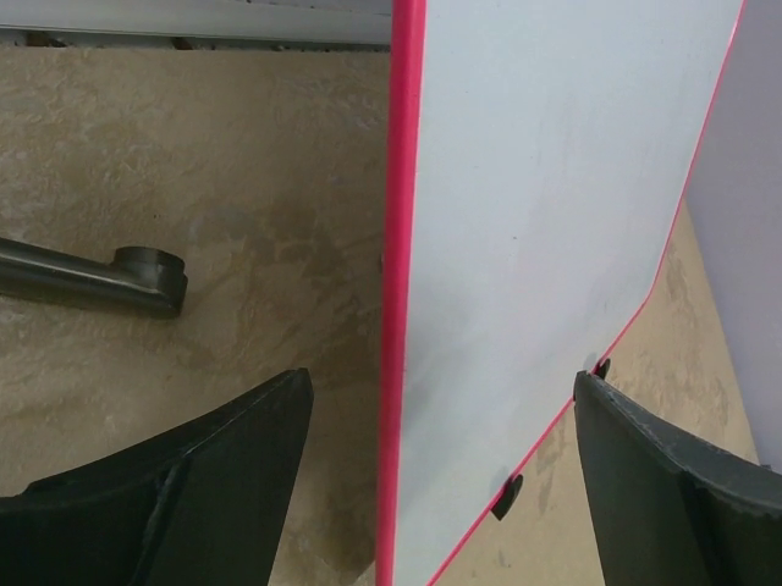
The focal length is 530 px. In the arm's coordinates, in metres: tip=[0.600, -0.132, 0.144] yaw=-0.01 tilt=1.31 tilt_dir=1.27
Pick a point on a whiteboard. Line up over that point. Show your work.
Whiteboard: at (557, 88)
Where the gripper would land: (402, 390)
Error right in the picture: about 0.023 m
Error up in the picture: about 0.098 m
Picture right, in the arm's axes = (cos(yaw), sin(yaw)) = (cos(-0.01), sin(-0.01)) = (1.000, -0.010)
Picture up, in the arm's axes = (-sin(yaw), cos(yaw)) = (0.010, 1.000)
Move = error right * picture right + error up * picture up = 0.023 * (1.000, -0.010) + 0.098 * (0.010, 1.000) = (0.024, 0.098) m
Goal = tip + move = (0.600, -0.132) + (0.024, 0.098) = (0.624, -0.034) m
Distance to move = sqrt(0.024^2 + 0.098^2) = 0.101 m
Lined up already (within 0.02 m)? 0.101 >= 0.02, so no
